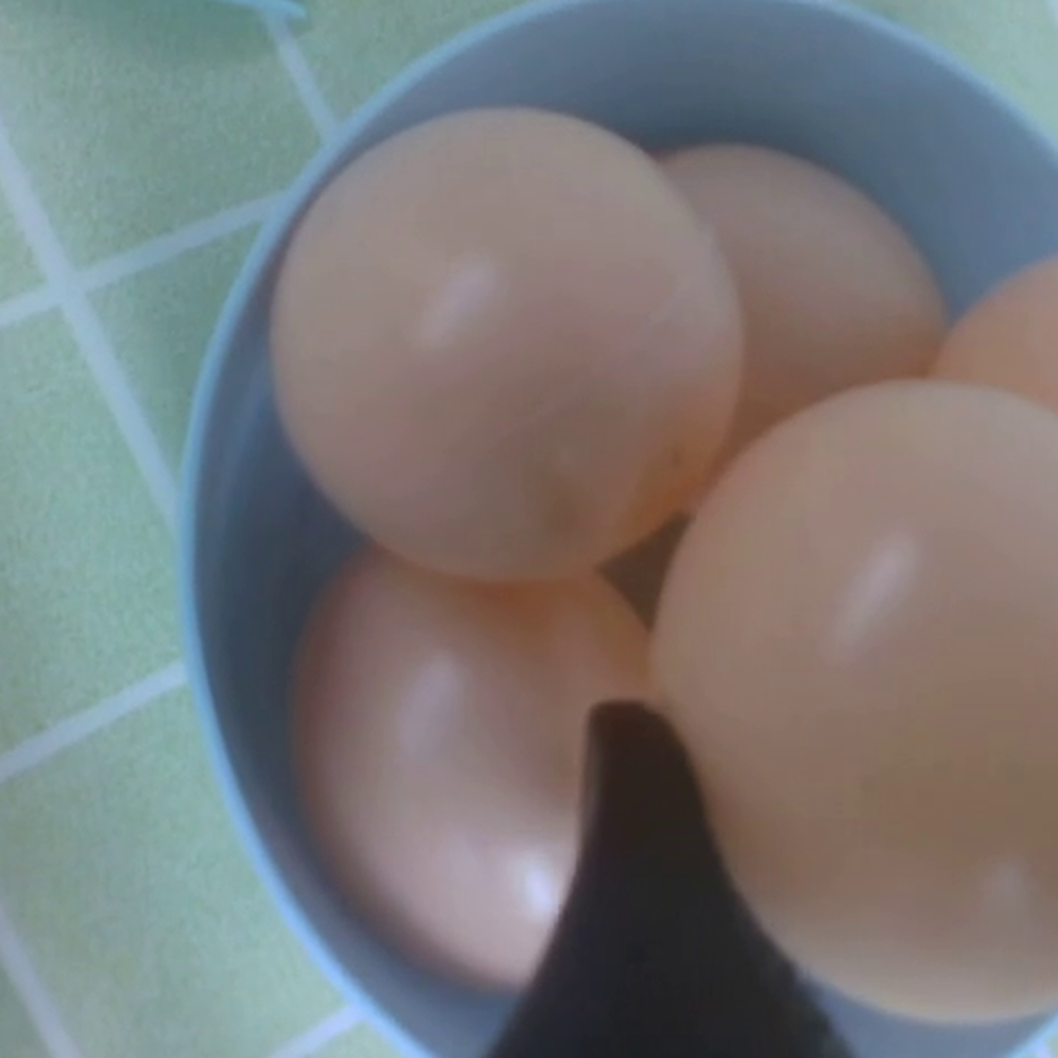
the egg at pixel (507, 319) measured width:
1.6 inches
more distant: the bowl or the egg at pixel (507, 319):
the bowl
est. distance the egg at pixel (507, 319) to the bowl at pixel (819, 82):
2.5 inches
